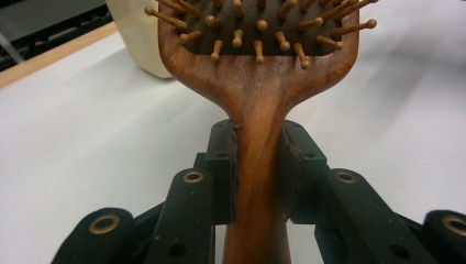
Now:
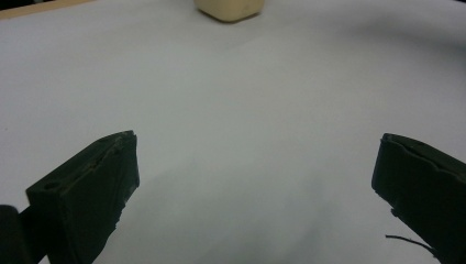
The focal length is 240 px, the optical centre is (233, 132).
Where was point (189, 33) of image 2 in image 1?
[130, 103]
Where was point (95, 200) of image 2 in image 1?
on the gripper
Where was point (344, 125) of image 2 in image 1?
hidden
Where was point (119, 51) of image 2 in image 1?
[50, 146]
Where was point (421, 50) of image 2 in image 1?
[389, 77]
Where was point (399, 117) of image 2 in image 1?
hidden
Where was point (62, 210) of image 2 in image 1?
on the gripper
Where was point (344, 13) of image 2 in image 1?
hidden
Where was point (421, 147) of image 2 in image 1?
on the gripper
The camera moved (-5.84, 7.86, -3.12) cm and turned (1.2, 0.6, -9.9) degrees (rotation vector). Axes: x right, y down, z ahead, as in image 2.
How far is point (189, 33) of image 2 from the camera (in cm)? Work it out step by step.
Match in image 1: (130, 103)
Lens distortion: small
With the camera's turn undone = (130, 103) rotated by (-1.2, -0.6, 9.9) degrees = (133, 90)
Shift in y = 90 - 33 = 57 px
Pixels from centre = 90 - 132 = -42 px
Depth = (focal length * move down - pixels from centre * move ahead) / shift = (240 * 7.86 - (-42) * (-3.12)) / 57 = (1886.4 - 131.04) / 57 = 1755.36 / 57 = 30.8 cm
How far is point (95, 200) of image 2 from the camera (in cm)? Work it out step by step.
Match in image 1: it moves with the camera, so can't triangulate
Depth ≈ 6.4 cm
